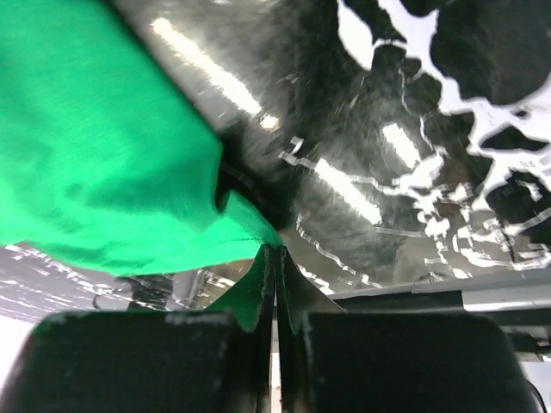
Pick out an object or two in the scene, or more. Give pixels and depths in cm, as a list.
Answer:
- green cloth (95, 146): 12.1 cm

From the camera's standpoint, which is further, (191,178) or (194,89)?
(191,178)

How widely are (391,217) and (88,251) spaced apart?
6.82 inches

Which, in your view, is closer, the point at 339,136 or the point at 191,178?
the point at 339,136

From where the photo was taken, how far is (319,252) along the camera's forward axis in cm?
17.3

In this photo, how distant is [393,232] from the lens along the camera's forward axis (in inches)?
5.71

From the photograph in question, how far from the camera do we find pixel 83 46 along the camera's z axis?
8.6cm

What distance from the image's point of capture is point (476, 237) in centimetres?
13.7

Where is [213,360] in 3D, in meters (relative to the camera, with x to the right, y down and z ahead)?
(-0.006, 0.014, 0.032)

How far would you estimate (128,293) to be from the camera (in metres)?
0.322

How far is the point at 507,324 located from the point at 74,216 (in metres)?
0.248

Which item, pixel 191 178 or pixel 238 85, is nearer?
pixel 238 85

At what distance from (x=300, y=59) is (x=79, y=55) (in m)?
0.059

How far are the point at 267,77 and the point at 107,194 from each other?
0.096m

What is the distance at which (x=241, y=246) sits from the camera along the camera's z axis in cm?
16.6

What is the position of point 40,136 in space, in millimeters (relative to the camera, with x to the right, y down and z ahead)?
(-85, -26, 118)

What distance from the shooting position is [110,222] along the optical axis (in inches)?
6.48

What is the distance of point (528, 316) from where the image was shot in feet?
0.628
